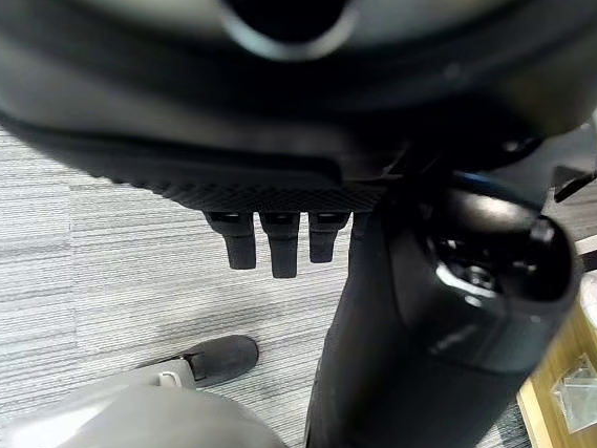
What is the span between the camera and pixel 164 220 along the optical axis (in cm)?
56.0

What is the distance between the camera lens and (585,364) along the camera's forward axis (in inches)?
19.20

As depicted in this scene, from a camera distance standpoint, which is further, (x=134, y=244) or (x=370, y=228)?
(x=134, y=244)

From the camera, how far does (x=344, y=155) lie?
6.1cm

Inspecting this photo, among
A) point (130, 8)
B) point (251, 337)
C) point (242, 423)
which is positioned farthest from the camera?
point (251, 337)

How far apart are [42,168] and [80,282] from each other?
19.9 cm

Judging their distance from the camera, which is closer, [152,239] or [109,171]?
[109,171]

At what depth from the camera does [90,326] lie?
1.662ft

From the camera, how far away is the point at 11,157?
0.552 meters

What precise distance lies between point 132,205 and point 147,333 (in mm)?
213

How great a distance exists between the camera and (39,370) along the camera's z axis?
19.01 inches

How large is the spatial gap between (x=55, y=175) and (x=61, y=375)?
31.3 centimetres

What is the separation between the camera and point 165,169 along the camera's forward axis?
2.54 inches

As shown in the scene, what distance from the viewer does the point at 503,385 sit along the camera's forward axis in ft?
0.184

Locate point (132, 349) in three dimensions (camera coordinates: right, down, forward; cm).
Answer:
(-25.9, 19.8, 50.7)

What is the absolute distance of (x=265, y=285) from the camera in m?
0.561

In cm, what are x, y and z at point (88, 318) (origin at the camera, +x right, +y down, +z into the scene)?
(-32.4, 14.8, 50.9)

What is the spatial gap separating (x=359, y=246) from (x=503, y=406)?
46mm

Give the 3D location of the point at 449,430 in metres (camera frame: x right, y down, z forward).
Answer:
(0.032, 0.043, 0.062)

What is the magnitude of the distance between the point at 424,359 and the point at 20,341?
0.631 meters

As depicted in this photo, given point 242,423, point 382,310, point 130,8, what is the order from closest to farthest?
point 130,8
point 382,310
point 242,423

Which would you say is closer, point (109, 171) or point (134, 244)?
point (109, 171)

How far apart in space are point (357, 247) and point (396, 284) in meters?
0.020
